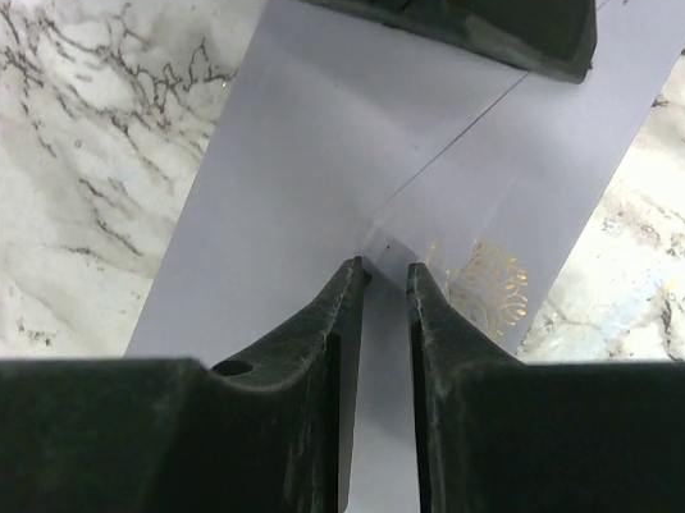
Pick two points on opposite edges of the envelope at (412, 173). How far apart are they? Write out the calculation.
Actual size ≈ 11.1 cm
Edge pixels: (238, 77), (565, 258)
Apparent size = √((565 − 238)² + (258 − 77)²) = 374 px
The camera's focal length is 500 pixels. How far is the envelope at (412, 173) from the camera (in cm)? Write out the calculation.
Distance from the camera = focal length × actual size / apparent size = 500 × 11.1 / 374 = 14.8 cm
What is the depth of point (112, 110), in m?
0.152
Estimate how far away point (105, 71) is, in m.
0.150
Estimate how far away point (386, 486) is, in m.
0.165
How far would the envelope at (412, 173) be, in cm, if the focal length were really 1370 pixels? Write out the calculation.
Distance from the camera = focal length × actual size / apparent size = 1370 × 11.1 / 374 = 40.7 cm
